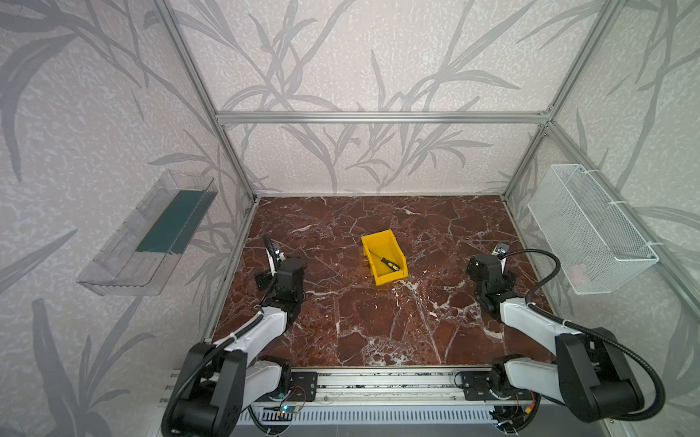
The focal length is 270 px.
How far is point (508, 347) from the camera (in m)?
0.82
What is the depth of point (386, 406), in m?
0.73
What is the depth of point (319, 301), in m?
0.92
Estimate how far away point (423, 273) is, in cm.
98.5
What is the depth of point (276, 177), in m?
1.20
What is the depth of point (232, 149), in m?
1.05
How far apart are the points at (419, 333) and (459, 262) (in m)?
0.31
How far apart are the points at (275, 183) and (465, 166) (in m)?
0.85
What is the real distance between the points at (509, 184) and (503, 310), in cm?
77.9
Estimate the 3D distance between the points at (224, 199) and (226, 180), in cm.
7.7
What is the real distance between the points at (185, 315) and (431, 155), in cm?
105.2
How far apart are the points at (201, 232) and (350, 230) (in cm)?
53.5
